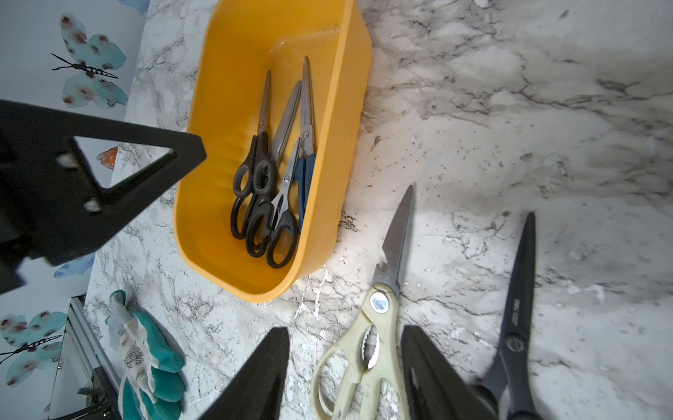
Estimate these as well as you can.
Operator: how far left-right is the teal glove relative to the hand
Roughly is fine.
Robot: Left: 9 in
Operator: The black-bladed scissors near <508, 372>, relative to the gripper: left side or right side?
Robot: Right
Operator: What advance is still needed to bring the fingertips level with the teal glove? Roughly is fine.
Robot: Approx. 4 in
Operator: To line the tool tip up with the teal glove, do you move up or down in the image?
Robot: Down
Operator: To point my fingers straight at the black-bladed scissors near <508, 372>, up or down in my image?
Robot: Down
